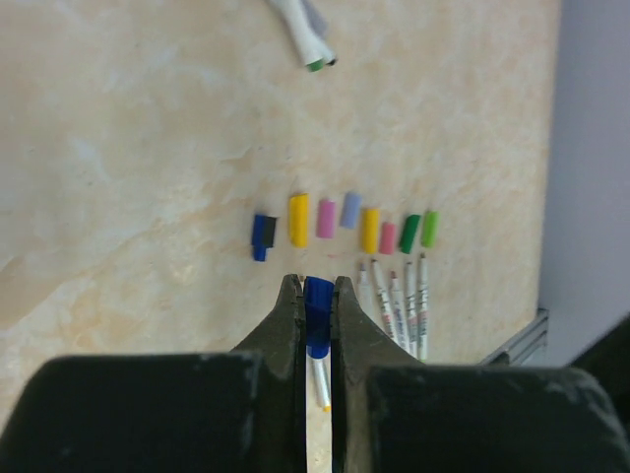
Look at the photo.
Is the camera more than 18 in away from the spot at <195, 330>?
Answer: No.
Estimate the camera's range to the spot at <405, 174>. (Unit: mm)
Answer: Roughly 396 mm.
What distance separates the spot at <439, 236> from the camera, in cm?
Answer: Roughly 45.8 cm.
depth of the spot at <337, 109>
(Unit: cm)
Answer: Roughly 32.0 cm.
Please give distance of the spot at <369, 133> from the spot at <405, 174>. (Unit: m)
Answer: Roughly 0.069 m.
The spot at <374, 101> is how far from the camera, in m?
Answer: Roughly 0.351 m.
